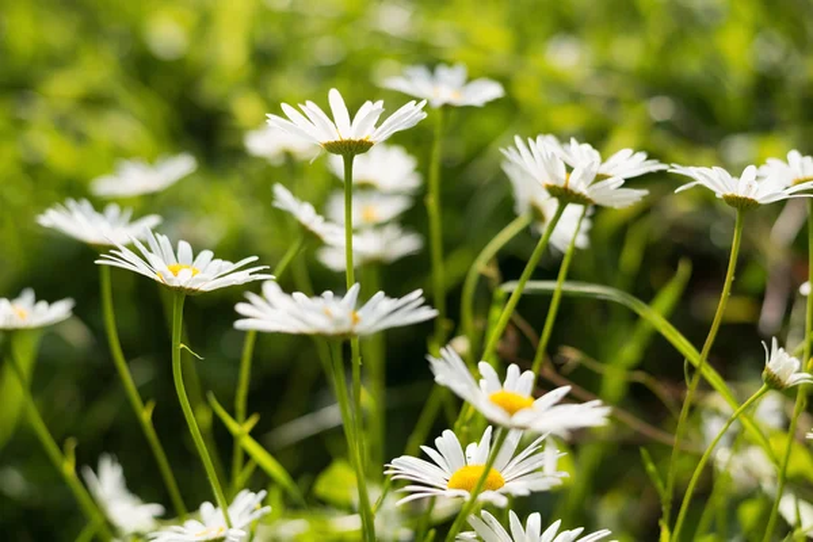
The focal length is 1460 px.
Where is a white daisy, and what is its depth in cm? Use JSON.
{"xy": [329, 312], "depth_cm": 35.6}
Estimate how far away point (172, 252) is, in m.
0.413
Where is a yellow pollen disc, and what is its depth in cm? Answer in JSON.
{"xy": [472, 478], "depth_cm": 38.6}
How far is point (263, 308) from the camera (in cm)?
36.0
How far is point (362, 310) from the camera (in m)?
0.365
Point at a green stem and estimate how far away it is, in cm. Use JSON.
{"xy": [702, 365], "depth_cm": 42.5}
